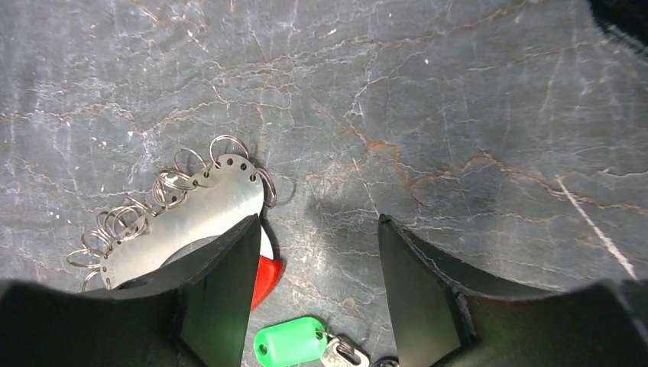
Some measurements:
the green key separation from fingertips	8.0 cm
